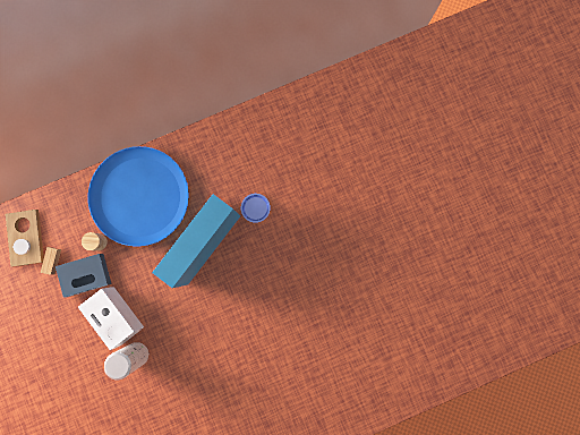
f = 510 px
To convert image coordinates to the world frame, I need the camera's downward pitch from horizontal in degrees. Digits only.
85
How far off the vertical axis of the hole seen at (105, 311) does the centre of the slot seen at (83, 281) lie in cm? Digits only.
9.2
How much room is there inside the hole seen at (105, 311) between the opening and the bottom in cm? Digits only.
1.8
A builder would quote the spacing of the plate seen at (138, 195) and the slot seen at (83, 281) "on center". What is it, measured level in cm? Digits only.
21.9
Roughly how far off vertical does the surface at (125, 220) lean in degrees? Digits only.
90
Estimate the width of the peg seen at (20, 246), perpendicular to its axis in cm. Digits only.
3.4
